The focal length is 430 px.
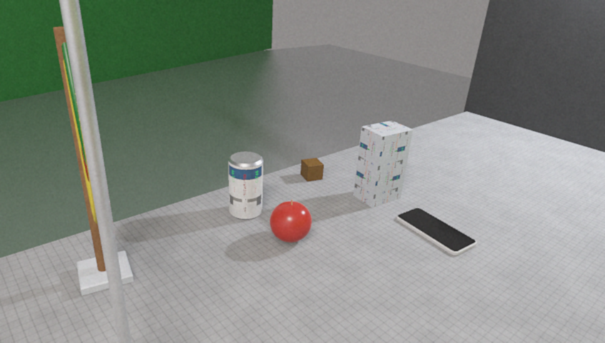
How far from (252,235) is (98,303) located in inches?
11.01

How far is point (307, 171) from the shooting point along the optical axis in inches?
39.70

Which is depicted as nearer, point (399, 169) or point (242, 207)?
point (242, 207)

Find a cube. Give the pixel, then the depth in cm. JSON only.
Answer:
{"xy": [312, 169], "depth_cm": 100.7}

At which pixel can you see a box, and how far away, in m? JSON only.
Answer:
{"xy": [382, 162], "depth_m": 0.885}

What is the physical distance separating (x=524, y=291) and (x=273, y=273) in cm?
41.4

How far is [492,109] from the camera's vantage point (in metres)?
1.54

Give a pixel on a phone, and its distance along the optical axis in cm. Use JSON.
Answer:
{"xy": [436, 231], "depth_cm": 84.3}

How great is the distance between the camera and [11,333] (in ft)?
1.87

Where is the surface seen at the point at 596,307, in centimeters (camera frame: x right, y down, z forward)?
(46.6, 21.6, 68.4)

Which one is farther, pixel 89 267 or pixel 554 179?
pixel 554 179

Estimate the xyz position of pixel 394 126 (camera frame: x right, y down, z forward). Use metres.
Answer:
(0.194, -0.094, 0.909)

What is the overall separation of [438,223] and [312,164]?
31.2 cm

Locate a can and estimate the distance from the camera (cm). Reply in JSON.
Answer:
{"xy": [245, 185], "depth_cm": 81.5}

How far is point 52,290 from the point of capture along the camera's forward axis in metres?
0.65

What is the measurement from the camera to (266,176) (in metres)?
1.03

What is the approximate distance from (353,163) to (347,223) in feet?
0.97

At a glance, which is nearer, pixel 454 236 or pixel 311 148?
pixel 454 236

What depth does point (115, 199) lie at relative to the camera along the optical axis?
86.79 inches

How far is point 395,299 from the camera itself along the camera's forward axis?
0.67 metres

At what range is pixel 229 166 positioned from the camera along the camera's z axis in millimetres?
819
